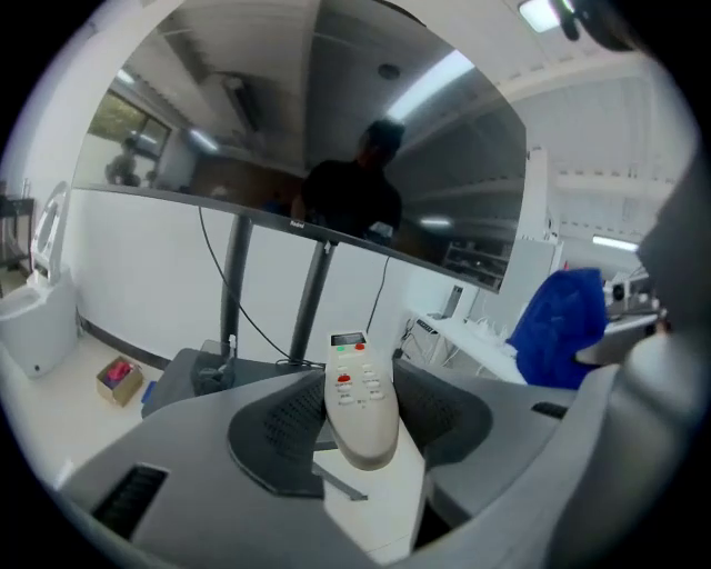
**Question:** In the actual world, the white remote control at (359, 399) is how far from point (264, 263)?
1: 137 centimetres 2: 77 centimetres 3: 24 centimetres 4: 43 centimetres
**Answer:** 2: 77 centimetres

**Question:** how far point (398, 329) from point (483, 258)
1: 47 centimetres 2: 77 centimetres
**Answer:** 2: 77 centimetres

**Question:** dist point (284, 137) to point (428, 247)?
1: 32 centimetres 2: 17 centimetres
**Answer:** 1: 32 centimetres

